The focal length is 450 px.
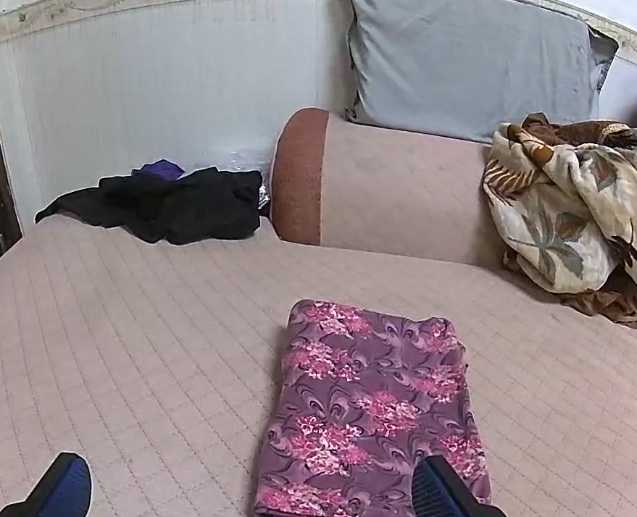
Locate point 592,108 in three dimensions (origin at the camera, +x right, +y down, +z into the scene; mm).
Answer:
(683, -392, 908)

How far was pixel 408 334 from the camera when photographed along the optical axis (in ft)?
1.752

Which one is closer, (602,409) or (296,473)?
(296,473)

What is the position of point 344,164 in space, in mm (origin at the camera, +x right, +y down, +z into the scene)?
(54, -187, 876)

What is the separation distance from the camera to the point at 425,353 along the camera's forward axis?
51.8cm

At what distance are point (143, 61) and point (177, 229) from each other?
643mm

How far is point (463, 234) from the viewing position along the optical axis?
0.864 metres

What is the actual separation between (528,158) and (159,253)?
0.722 meters

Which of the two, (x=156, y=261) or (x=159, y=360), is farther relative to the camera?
(x=156, y=261)

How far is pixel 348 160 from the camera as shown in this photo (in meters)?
0.878

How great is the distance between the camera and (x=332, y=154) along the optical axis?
0.881m

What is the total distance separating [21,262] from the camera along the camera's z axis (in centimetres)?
74.7

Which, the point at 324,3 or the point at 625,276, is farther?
the point at 324,3

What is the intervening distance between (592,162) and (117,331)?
0.833 meters

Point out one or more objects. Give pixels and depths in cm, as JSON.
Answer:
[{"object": "purple floral cloth", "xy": [373, 418], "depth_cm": 43.9}, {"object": "pink quilted sofa seat", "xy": [116, 356], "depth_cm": 53.3}]

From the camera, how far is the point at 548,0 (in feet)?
2.705

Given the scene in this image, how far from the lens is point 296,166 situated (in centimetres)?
88.0

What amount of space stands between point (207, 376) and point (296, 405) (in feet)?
0.454
